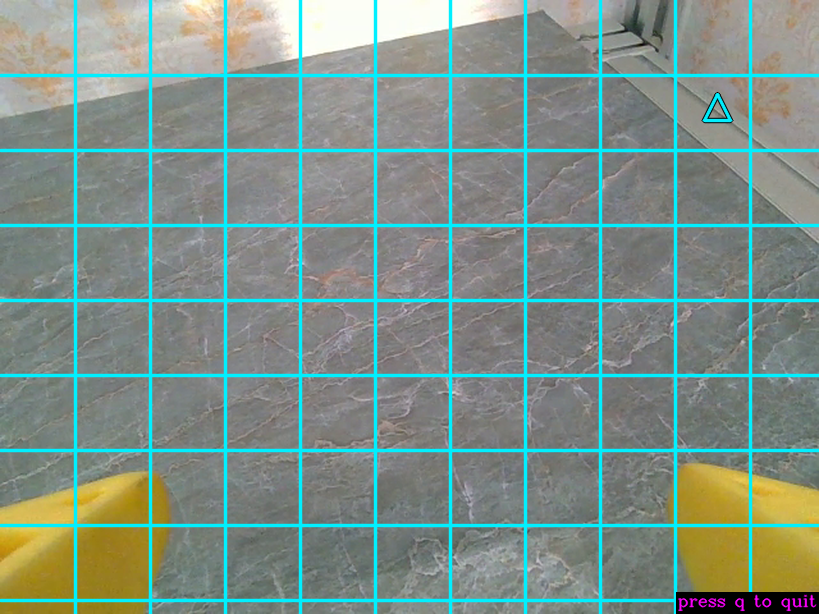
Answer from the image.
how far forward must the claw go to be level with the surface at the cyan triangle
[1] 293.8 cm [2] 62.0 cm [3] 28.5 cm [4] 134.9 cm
[3] 28.5 cm
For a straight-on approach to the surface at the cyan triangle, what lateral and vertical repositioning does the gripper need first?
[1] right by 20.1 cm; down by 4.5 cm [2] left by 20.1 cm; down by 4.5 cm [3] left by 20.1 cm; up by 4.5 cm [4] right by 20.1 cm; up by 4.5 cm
[4] right by 20.1 cm; up by 4.5 cm
